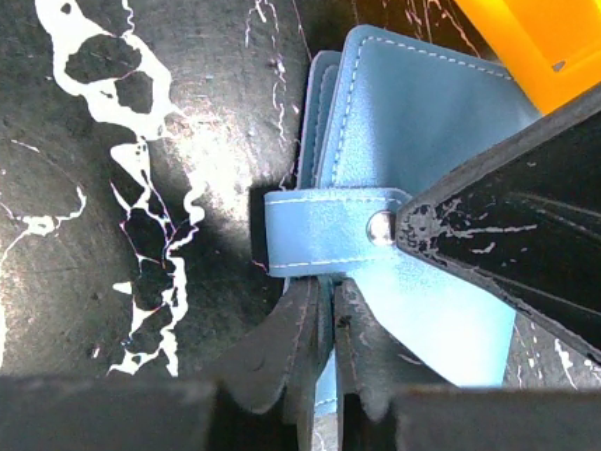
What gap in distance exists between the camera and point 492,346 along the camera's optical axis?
17.3cm

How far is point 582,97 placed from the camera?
92 mm

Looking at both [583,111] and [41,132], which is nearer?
[583,111]

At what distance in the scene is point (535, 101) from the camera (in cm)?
14.6

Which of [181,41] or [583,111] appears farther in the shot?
[181,41]

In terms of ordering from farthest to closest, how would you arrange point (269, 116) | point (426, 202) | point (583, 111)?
point (269, 116) > point (426, 202) > point (583, 111)

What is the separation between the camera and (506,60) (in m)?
0.141

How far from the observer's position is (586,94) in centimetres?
9.2

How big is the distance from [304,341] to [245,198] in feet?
0.190

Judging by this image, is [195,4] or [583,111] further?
[195,4]

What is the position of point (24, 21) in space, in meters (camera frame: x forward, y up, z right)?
(0.130, 0.048, -0.064)

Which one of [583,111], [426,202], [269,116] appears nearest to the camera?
[583,111]

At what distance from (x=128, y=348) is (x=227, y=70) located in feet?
0.258

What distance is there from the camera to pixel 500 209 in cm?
11.5

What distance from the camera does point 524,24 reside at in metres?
0.133

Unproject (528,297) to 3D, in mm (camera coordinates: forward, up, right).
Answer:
(116, -16, 50)

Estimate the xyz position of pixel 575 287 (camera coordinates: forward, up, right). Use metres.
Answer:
(0.109, -0.013, 0.056)

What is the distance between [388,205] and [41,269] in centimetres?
8.9

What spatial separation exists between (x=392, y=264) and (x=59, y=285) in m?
0.087

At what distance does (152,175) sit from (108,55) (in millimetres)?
31

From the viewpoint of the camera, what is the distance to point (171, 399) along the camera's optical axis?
1.64 inches

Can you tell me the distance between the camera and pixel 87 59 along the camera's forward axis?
0.135 metres

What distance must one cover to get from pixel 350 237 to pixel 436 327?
0.142 ft
